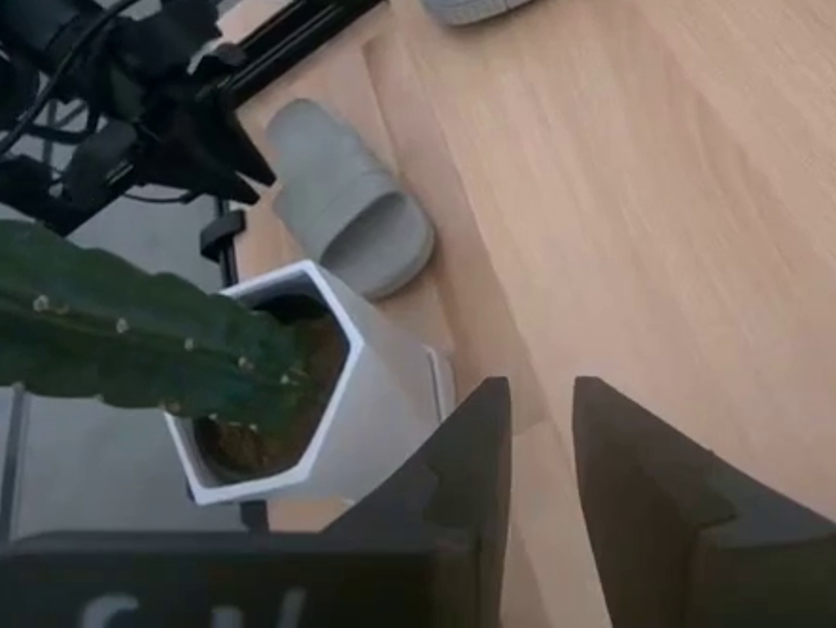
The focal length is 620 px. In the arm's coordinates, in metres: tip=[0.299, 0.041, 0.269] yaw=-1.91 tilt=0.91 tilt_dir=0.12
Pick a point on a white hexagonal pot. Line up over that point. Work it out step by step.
White hexagonal pot: at (392, 398)
Spot straight below the gripper: (706, 480)
Error right in the picture ≈ -0.173 m
Error up in the picture ≈ 0.060 m
Picture right, in the arm's axes = (cos(yaw), sin(yaw)) = (cos(-1.91), sin(-1.91)) = (-0.333, -0.943)
Picture up, in the arm's axes = (-sin(yaw), cos(yaw)) = (0.943, -0.333)
Move = error right · picture right + error up · picture up = -0.173 · (-0.333, -0.943) + 0.060 · (0.943, -0.333) = (0.114, 0.143) m
Target = tip + move = (0.299, 0.041) + (0.114, 0.143) = (0.413, 0.184) m
Length of the move = √(0.114² + 0.143²) = 0.183 m
Already lined up (within 0.02 m)? 0.183 ≥ 0.02, so no
